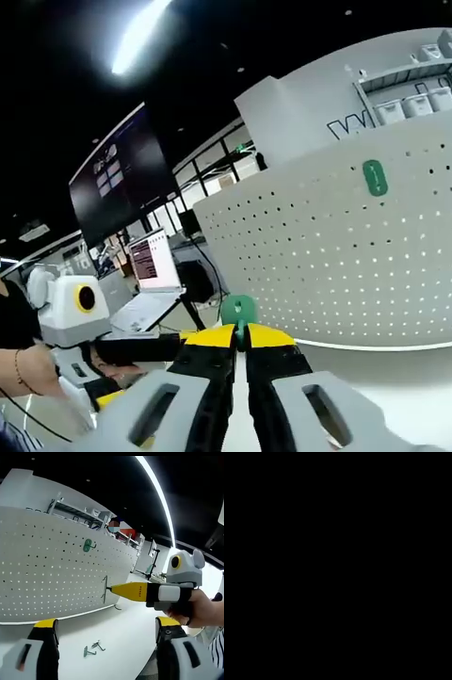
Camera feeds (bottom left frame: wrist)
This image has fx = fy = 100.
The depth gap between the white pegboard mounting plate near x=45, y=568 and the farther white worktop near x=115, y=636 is 117 mm.
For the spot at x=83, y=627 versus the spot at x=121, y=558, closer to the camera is the spot at x=83, y=627.
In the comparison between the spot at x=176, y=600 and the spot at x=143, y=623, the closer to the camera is the spot at x=176, y=600.
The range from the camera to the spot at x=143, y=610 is 659 mm.
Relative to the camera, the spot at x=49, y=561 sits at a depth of 241 mm.
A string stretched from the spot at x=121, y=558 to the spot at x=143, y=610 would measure 443 mm.
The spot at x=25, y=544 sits 171 mm from the camera.
